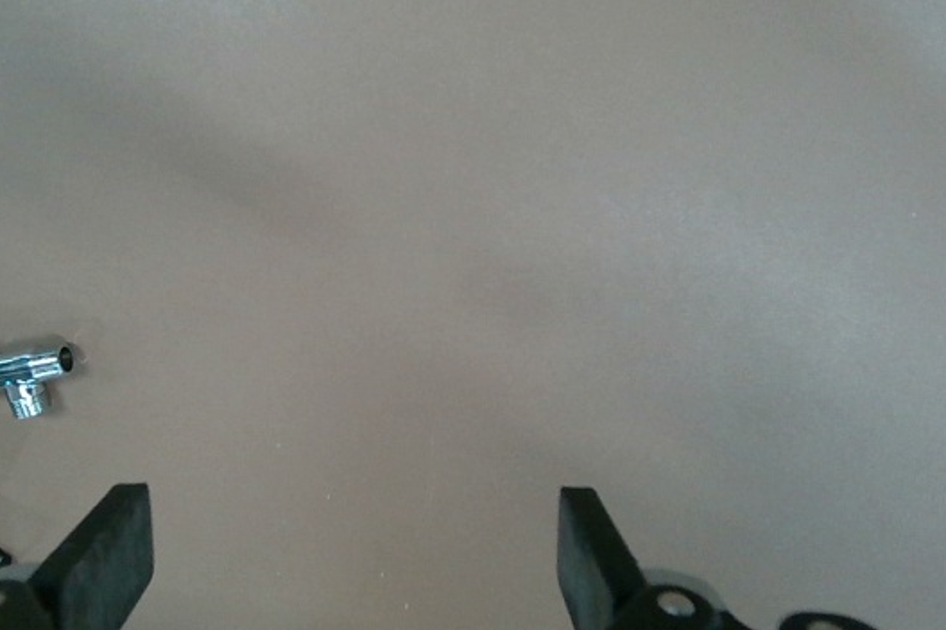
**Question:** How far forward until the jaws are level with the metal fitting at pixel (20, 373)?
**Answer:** 209mm

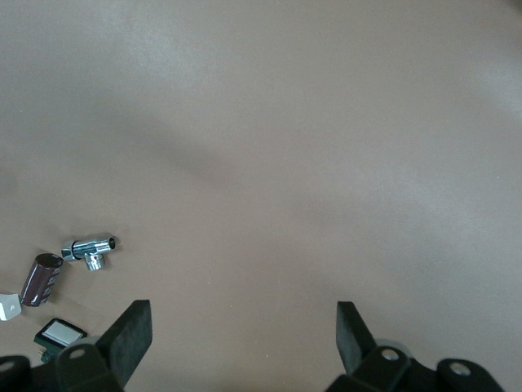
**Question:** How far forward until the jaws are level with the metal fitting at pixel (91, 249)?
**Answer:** 209mm

